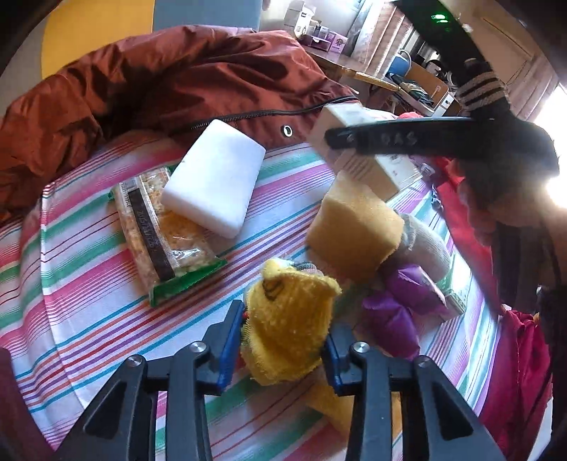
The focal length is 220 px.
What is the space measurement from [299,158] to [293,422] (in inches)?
9.47

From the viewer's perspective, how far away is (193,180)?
12.8cm

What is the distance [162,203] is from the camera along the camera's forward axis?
12.1cm

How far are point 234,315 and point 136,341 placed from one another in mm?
70

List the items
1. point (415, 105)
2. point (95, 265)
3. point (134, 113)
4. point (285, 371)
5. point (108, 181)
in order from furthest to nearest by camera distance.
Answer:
point (415, 105), point (134, 113), point (108, 181), point (95, 265), point (285, 371)

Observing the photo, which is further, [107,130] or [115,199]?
[107,130]

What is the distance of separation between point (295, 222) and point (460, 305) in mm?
179

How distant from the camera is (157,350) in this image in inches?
4.19

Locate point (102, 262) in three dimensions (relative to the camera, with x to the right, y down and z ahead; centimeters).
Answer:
(-12.5, 1.0, 11.8)

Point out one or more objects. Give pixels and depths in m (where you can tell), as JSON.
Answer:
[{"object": "cracker packet", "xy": [159, 238], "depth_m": 0.123}, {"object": "yellow sponge", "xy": [354, 231], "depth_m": 0.137}, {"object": "pale sock roll", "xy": [425, 245], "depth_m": 0.155}, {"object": "rolled yellow sock", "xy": [290, 312], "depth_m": 0.088}, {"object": "rust jacket", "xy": [159, 89], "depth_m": 0.157}, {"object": "striped cloth", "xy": [88, 284]}]

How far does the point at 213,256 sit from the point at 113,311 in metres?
0.079

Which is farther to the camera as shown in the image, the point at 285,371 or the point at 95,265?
the point at 95,265

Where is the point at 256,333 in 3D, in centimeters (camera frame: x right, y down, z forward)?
(-1.0, 3.9, 9.5)

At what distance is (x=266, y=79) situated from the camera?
190 millimetres

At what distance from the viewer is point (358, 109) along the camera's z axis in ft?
0.527

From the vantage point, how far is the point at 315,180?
8.45 inches

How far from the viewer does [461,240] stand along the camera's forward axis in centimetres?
23.7

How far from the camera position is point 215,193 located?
0.445ft
